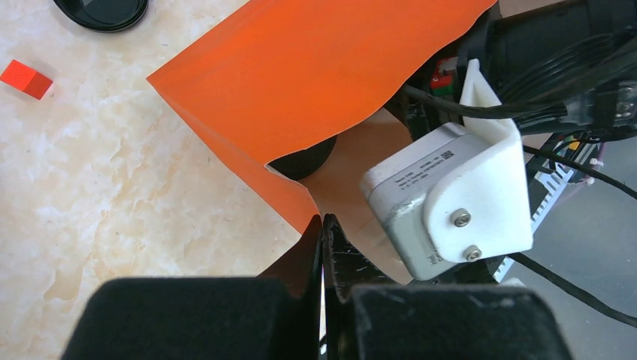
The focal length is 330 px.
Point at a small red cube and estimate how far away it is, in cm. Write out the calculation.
Pixel: (20, 76)
Opposite edges: (20, 90), (31, 68)
Size in pixels = √((31 − 20)² + (90 − 68)²) = 25 px
Real size ≈ 2.5 cm
Depth = focal length × real size ÷ size in pixels = 330 × 2.5 ÷ 25 = 33.0 cm
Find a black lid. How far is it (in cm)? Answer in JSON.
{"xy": [104, 15], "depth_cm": 35.2}
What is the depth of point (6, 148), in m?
0.332
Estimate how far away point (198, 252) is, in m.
0.354
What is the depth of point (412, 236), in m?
0.098
